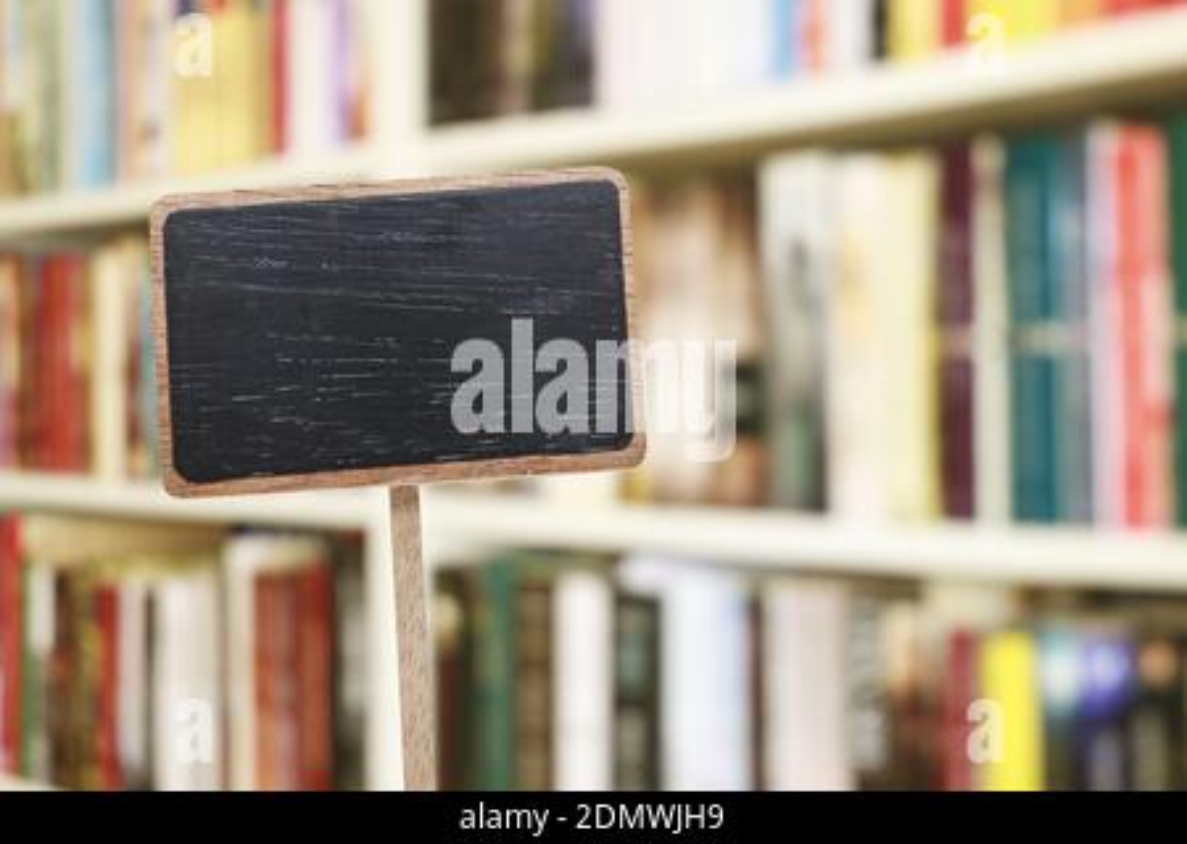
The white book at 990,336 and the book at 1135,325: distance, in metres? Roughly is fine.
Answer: 0.1m
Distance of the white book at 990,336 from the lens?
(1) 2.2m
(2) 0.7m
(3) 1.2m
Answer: 3
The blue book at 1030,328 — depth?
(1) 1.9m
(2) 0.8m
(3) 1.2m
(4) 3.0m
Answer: 3
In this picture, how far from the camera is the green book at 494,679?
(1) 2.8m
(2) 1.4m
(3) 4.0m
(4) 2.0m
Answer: 2
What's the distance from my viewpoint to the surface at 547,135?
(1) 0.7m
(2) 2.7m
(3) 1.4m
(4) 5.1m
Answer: 3
